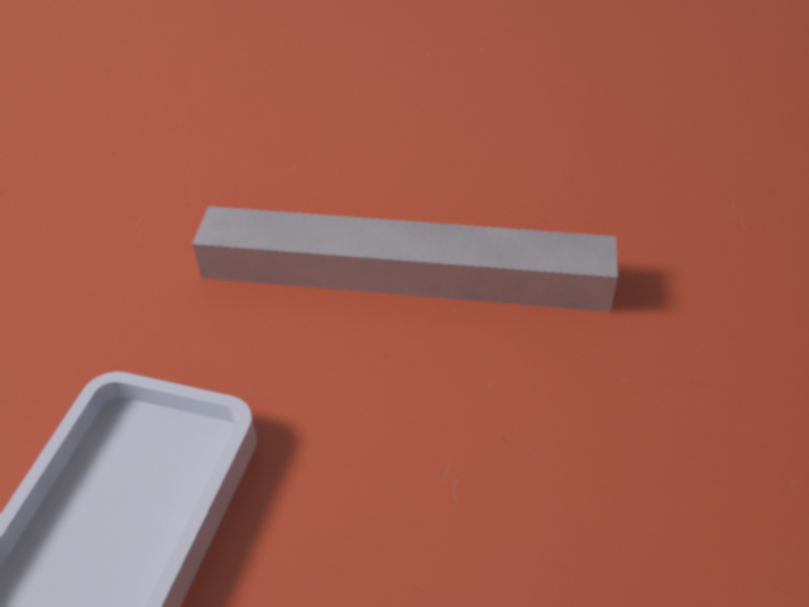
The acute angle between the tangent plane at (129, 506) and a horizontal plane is 0°.
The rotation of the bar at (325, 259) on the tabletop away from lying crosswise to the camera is 8°.
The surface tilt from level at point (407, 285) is 90°.
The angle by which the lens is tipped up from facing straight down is 44°.
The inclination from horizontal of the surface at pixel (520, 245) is 0°.
